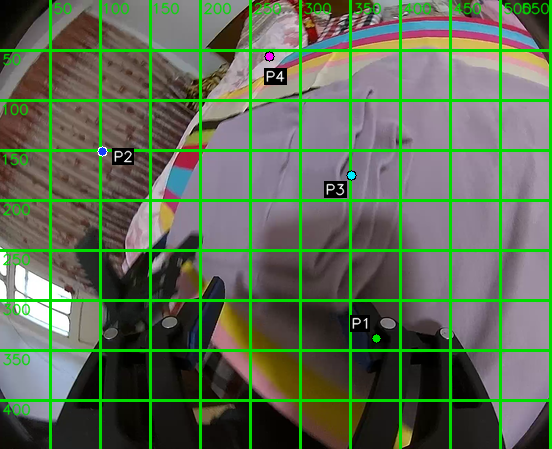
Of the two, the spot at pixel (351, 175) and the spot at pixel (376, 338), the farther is the spot at pixel (351, 175).
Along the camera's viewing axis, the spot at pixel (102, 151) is 143 cm out.
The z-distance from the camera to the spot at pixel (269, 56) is 85 cm.
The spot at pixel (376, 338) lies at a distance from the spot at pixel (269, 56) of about 123 cm.
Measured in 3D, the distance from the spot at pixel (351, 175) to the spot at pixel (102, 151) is 227 cm.
